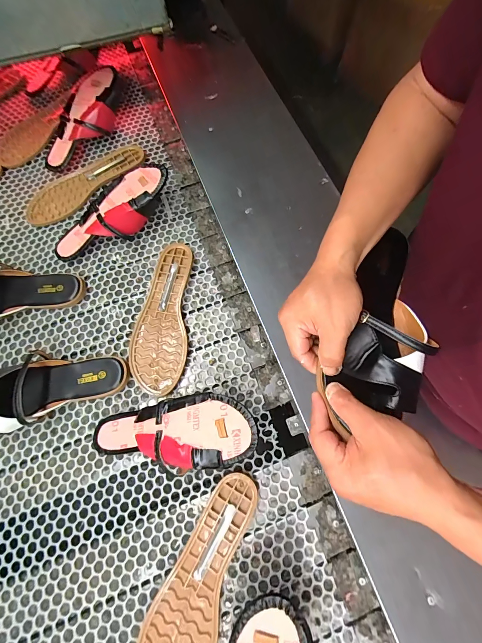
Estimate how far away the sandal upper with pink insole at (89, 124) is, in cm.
61.8
